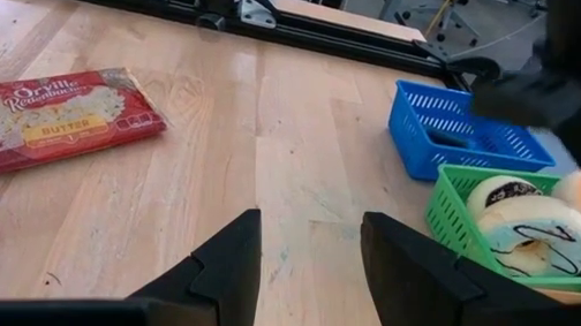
1. Would a block dropped immediately to the image-right of the red popcorn packet seen at column 16, row 124 crowd the space between the red popcorn packet seen at column 16, row 124 and the donut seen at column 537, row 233?
yes
2. Sweeping your eyes across the image from left to right, which do you reach first, the donut or the red popcorn packet seen at column 16, row 124?
the red popcorn packet
3. Suppose a haze effect is added that grows stronger toward the top of the picture; which of the donut or the red popcorn packet seen at column 16, row 124 looks hazier?
the red popcorn packet
